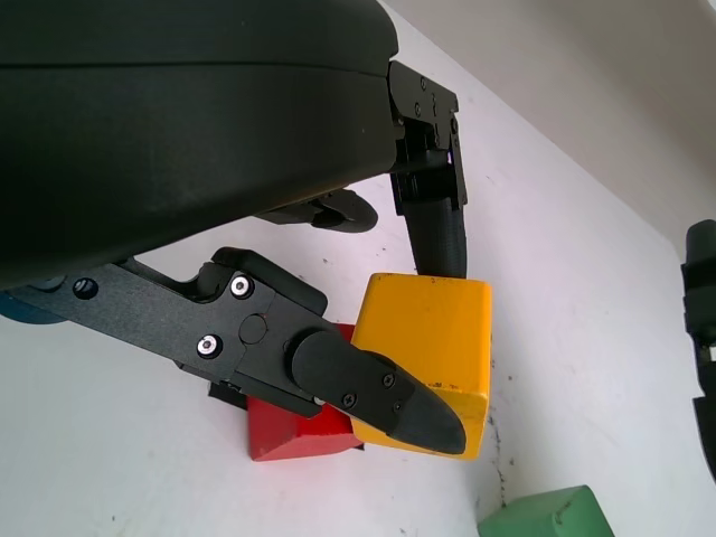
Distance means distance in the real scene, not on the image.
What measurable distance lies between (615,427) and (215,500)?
1.195 feet

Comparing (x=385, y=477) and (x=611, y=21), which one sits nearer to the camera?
(x=385, y=477)

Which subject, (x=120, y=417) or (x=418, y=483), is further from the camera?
(x=418, y=483)

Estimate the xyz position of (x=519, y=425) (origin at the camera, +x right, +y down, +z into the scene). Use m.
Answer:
(0.114, 0.113, 0.307)

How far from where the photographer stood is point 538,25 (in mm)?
481

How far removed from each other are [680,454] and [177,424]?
19.52 inches

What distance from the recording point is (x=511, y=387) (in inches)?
12.65

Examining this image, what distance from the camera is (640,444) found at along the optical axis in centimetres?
40.1

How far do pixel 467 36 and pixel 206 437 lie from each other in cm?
49.3

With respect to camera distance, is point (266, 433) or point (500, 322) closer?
point (266, 433)

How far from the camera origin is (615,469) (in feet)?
1.168

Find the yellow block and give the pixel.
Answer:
[432, 348]

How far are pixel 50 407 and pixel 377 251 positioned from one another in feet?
0.658

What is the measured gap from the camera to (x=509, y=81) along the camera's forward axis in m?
0.532

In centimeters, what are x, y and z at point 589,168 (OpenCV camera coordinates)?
(33.2, -13.9, 62.5)

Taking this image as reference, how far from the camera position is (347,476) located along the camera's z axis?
0.205 meters

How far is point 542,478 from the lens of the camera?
0.292 metres

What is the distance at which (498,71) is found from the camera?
1.716 feet

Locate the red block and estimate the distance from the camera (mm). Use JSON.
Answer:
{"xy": [293, 426], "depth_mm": 155}
